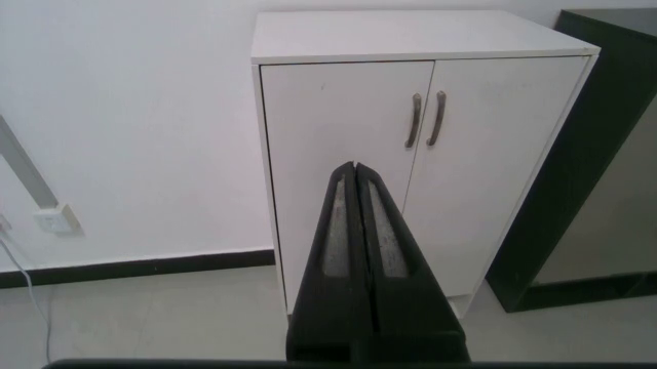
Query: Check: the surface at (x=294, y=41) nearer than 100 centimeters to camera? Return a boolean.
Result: true
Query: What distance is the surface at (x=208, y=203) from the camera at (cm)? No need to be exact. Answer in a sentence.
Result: Seen from the camera, the surface at (x=208, y=203) lies at a depth of 90 centimeters.
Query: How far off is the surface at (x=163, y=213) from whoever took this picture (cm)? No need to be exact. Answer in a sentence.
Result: Seen from the camera, the surface at (x=163, y=213) lies at a depth of 90 centimeters.
